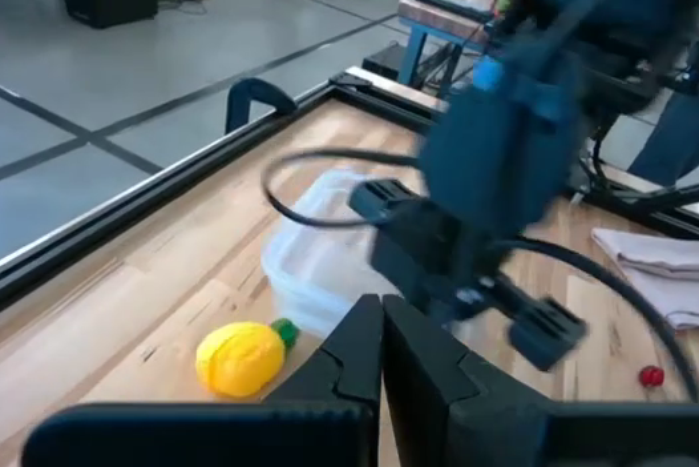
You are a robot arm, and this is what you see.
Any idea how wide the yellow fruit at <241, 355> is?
5.5 cm.
